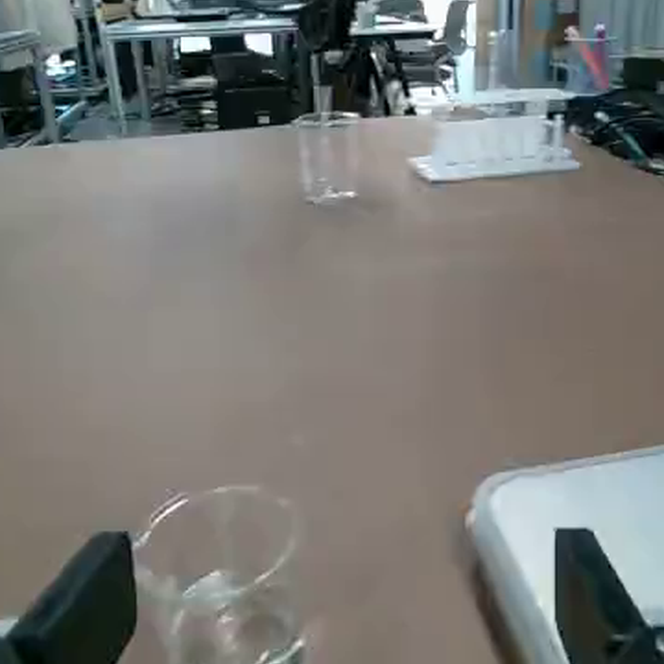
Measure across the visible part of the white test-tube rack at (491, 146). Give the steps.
Physical span ~ 18.8 cm
Opposite edges: (429, 153), (564, 141)
Span in pixels = sqrt((564 - 429)**2 + (153 - 141)**2) = 136 px
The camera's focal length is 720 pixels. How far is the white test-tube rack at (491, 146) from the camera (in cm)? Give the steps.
Depth = focal length * physical span / span in pixels = 720 * 18.8 / 136 = 99.5 cm
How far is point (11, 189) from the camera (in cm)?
99.8
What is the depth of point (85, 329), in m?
0.573
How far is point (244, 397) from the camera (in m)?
0.471
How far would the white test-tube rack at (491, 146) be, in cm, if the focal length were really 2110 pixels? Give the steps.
Depth = focal length * physical span / span in pixels = 2110 * 18.8 / 136 = 291.7 cm
